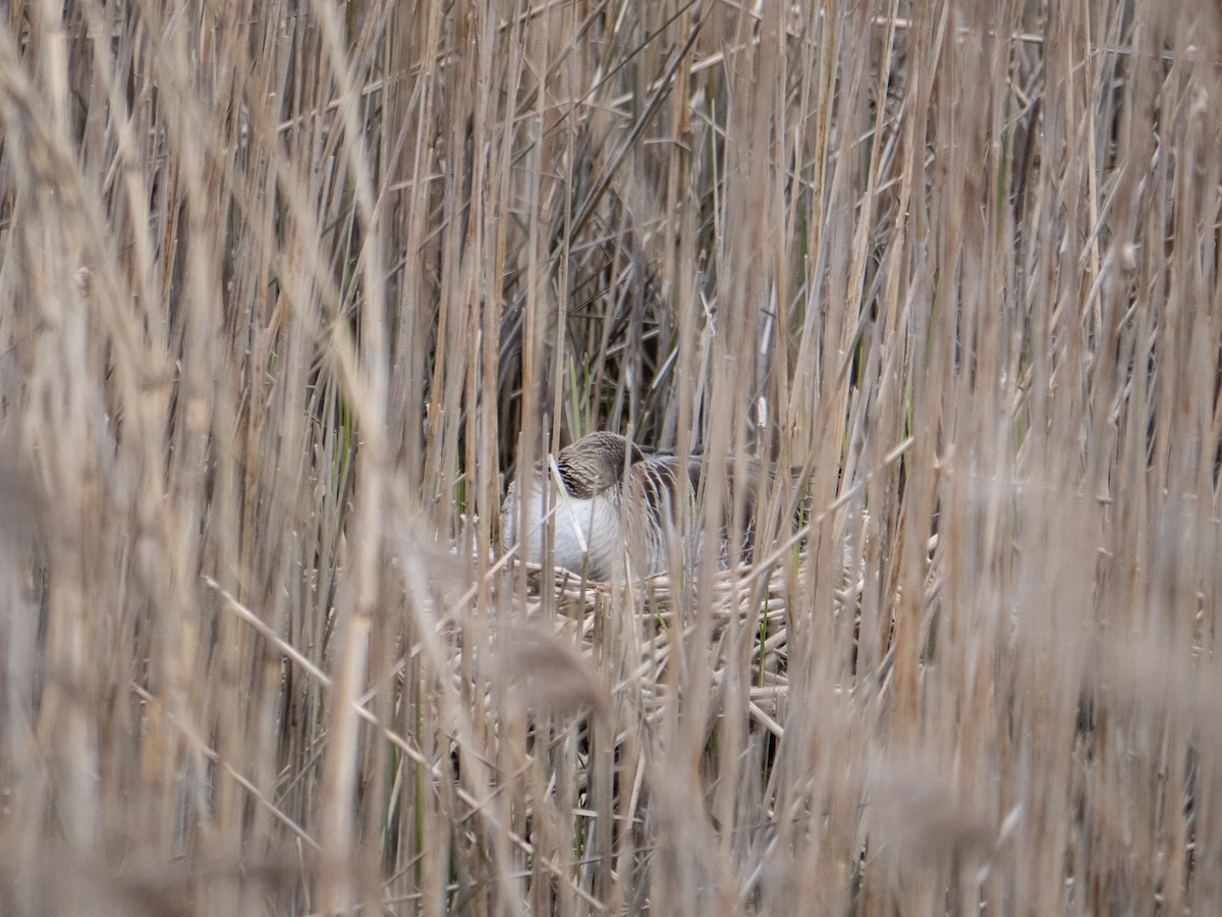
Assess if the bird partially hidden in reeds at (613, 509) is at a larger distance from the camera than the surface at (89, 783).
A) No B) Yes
B
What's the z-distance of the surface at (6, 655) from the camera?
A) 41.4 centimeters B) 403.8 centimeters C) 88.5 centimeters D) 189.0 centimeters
D
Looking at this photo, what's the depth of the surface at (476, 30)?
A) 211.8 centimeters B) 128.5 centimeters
A
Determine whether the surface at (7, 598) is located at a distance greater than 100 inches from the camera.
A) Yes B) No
B
